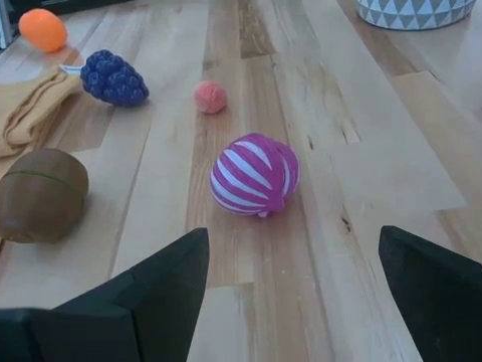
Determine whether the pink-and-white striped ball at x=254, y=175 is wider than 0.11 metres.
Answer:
no
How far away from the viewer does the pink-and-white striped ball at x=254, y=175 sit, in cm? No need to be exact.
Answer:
Its depth is about 18 centimetres.
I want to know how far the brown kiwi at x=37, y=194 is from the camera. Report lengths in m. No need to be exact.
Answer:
0.20 metres, roughly.
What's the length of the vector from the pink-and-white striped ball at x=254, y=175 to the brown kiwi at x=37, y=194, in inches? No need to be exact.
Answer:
Around 5 inches.
